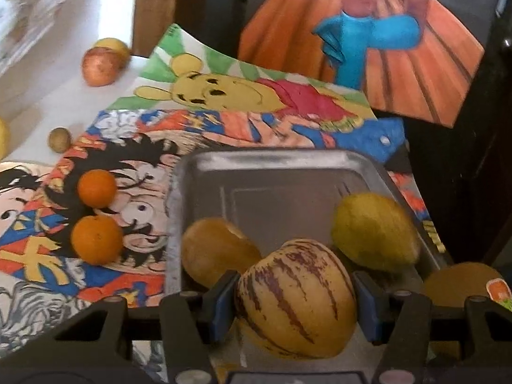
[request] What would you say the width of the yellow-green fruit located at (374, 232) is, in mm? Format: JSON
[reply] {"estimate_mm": 63}
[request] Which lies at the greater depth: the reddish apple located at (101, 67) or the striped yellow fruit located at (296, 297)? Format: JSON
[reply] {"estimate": "reddish apple"}
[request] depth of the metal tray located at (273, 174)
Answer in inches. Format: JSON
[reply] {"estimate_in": 13.1}
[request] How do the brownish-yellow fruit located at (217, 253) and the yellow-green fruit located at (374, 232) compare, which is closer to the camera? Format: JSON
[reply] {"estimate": "brownish-yellow fruit"}
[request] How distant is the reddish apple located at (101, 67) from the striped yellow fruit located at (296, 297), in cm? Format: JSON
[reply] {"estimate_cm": 46.7}
